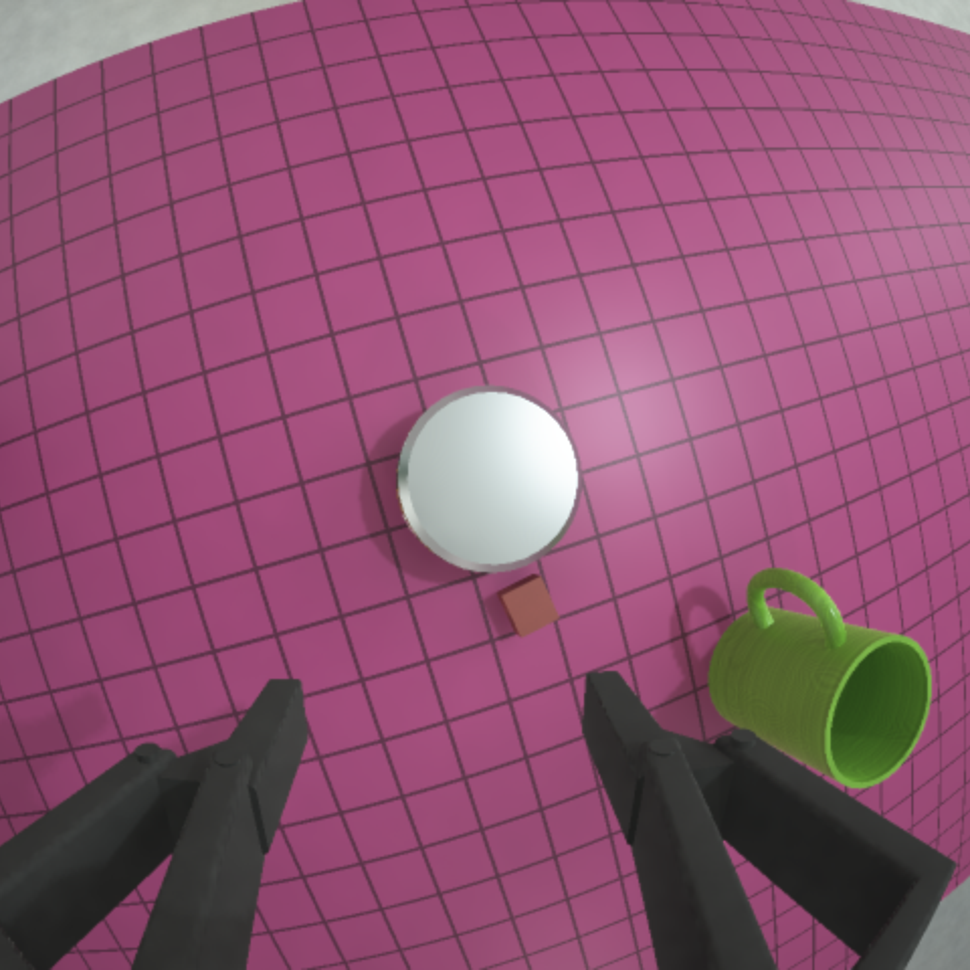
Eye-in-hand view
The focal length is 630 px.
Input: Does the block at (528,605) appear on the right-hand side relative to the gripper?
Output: Yes.
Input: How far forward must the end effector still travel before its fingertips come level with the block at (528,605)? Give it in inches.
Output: Approx. 6.4in.
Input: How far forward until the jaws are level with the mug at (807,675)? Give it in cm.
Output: Approx. 10.2cm.
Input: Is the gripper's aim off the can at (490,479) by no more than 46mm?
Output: Yes.
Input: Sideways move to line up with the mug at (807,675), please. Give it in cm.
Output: Right 16.4cm.
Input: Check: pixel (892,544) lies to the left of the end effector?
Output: No.
